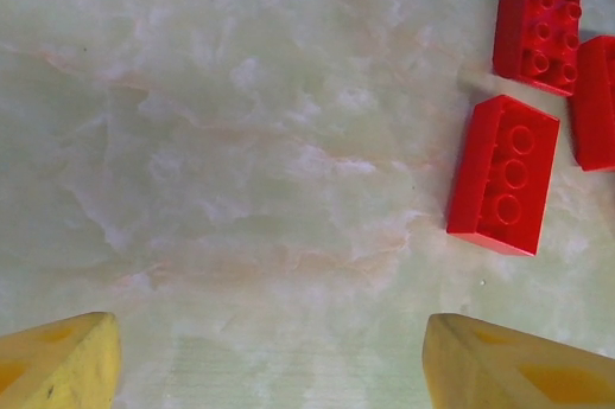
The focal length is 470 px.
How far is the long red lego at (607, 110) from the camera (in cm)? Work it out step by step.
True span ~ 6.5 cm
Edges: (607, 36), (607, 168)
Span in pixels = 168 - 36 = 132 px
Distance from the camera = focal length * true span / span in pixels = 470 * 6.5 / 132 = 23.1 cm
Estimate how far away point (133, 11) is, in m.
0.193
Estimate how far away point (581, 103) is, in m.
0.227
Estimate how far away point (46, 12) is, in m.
0.185
